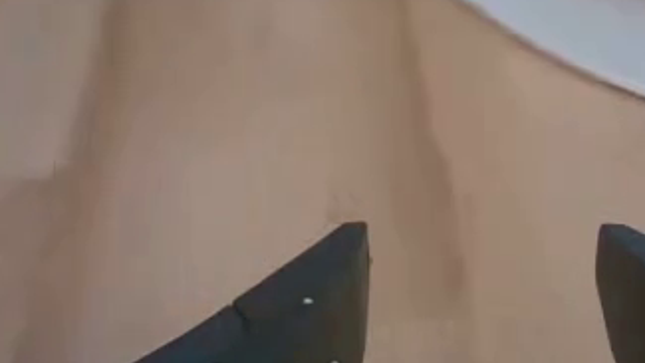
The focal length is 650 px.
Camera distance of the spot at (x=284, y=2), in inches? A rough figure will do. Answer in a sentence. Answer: That's 12 inches.
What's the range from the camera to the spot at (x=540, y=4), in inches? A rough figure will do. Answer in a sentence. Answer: I'd estimate 13 inches.
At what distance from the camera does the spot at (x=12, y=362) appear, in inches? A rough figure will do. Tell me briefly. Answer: 8 inches from the camera.
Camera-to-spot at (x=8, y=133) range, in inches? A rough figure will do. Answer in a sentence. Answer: That's 10 inches.
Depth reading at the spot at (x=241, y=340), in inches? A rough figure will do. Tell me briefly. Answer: Depth: 3 inches.
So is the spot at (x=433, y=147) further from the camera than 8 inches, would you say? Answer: yep
